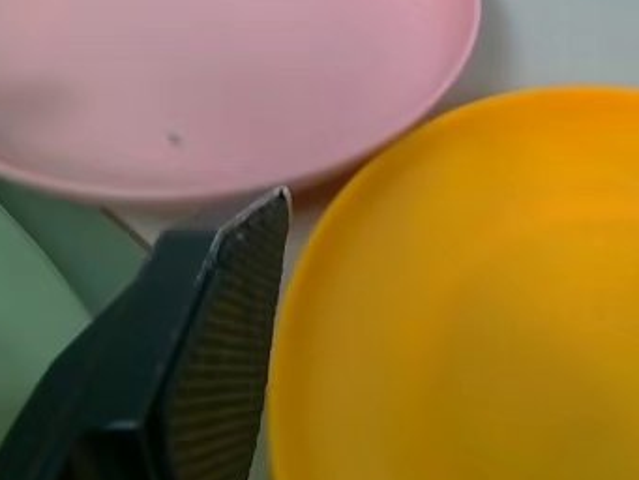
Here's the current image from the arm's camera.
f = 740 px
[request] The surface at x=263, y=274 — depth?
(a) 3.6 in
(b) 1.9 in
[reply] a
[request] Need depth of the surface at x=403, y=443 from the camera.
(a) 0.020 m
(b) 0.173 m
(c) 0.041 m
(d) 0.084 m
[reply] b
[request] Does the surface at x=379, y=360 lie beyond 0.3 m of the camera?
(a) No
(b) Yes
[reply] a
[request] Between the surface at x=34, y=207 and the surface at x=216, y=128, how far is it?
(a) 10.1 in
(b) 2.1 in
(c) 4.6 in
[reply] b
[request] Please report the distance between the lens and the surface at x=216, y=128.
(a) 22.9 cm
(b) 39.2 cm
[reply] a
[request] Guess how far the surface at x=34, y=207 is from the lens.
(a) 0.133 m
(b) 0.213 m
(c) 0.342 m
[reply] b
